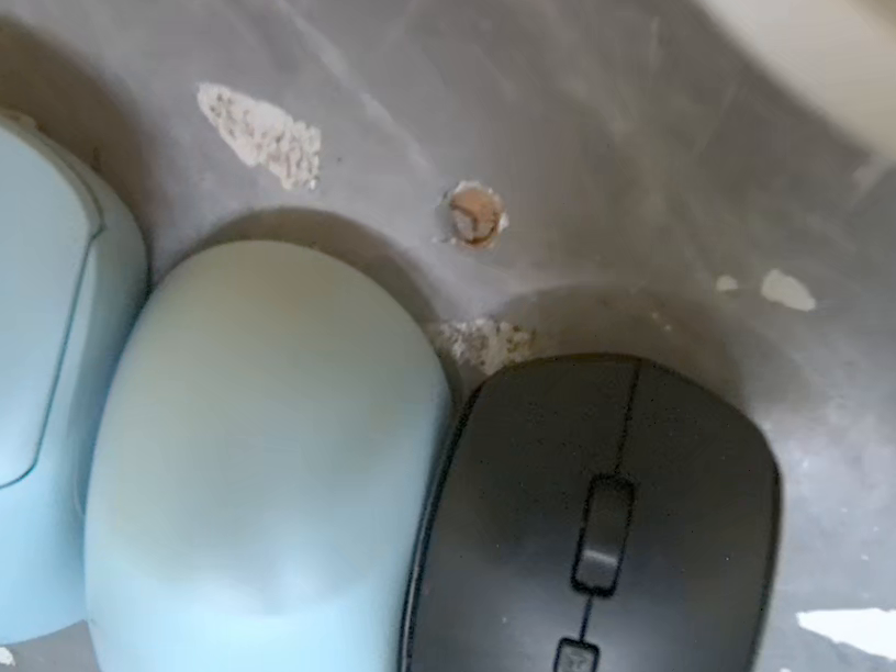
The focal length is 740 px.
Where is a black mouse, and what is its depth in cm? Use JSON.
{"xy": [595, 573], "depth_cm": 11.1}
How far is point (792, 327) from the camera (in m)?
0.12
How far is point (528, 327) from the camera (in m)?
0.13
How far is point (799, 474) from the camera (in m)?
0.13
